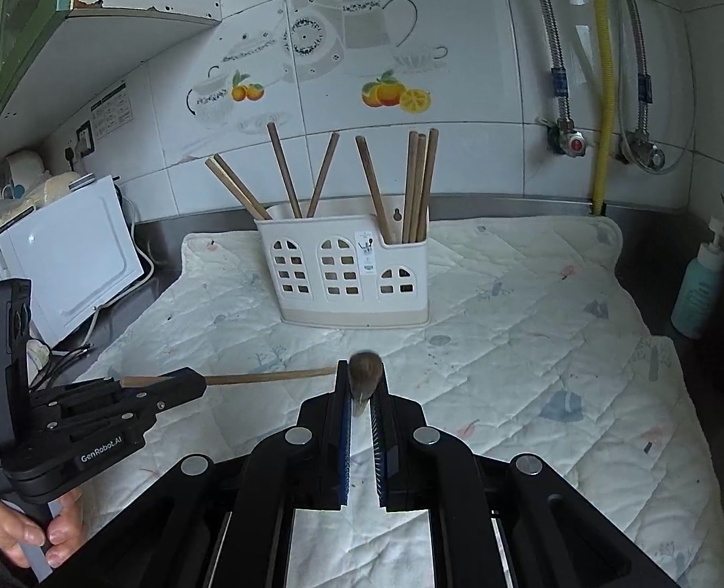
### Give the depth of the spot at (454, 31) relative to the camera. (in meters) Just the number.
0.345

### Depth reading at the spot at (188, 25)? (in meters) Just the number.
0.355

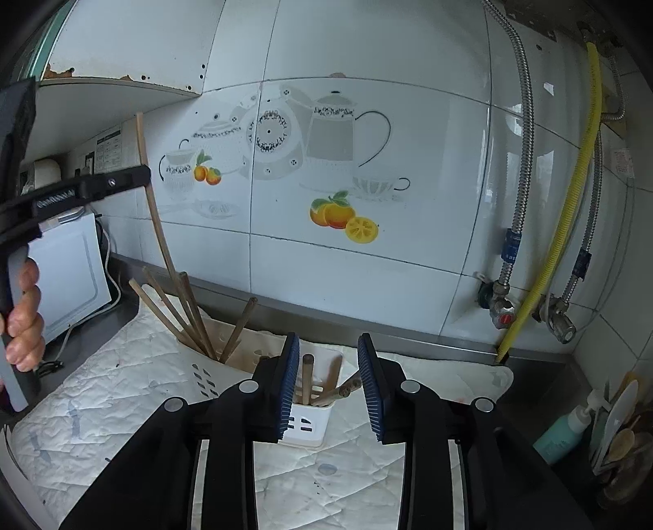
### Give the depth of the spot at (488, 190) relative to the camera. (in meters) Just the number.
0.274

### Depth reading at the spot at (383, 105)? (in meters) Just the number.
0.269

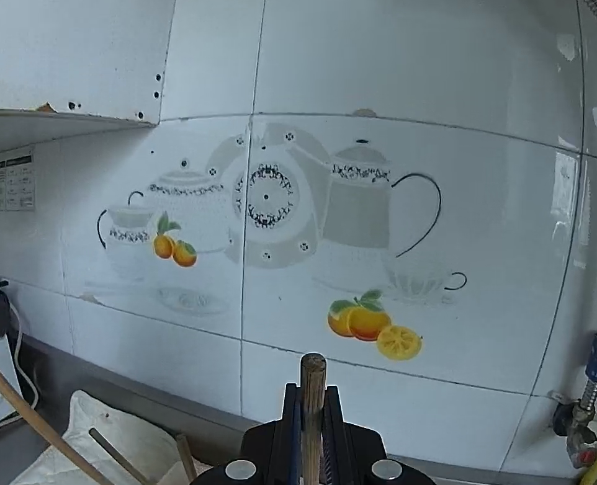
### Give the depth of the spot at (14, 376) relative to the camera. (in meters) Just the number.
0.510

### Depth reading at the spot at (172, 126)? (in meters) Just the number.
0.421

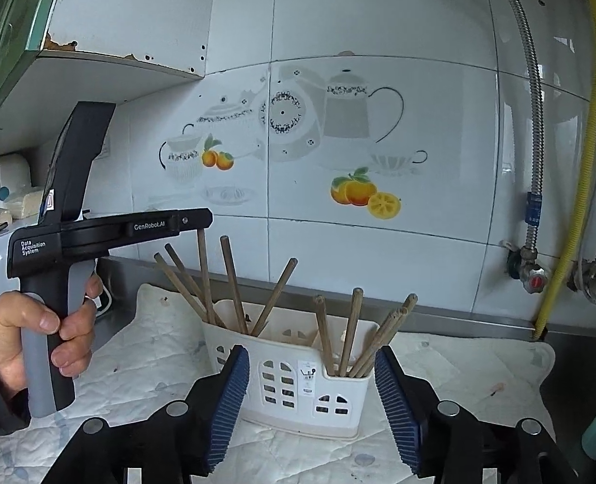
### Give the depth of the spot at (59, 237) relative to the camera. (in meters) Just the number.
0.130

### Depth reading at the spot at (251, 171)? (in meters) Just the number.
0.459

